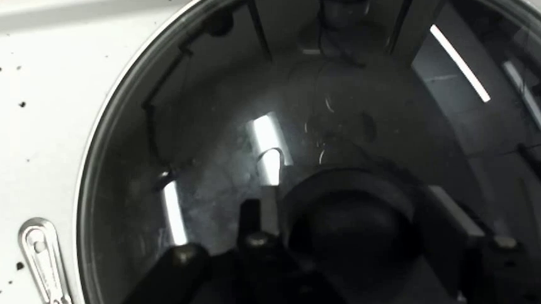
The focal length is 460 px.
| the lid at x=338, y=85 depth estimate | 8.9 inches |
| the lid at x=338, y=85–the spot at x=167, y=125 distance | 3.4 inches |
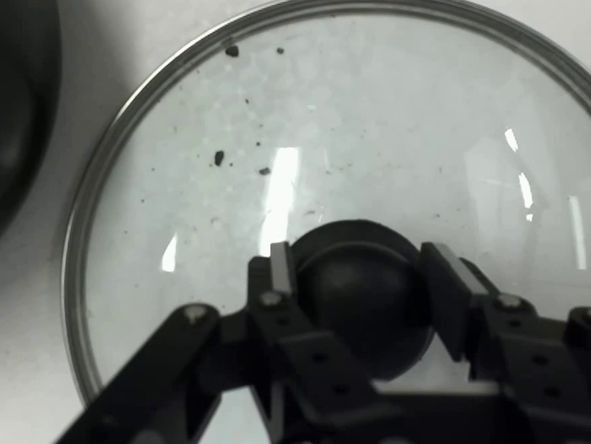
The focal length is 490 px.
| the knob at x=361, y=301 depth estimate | 6.2 inches |
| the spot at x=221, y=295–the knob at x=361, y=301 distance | 3.1 inches |
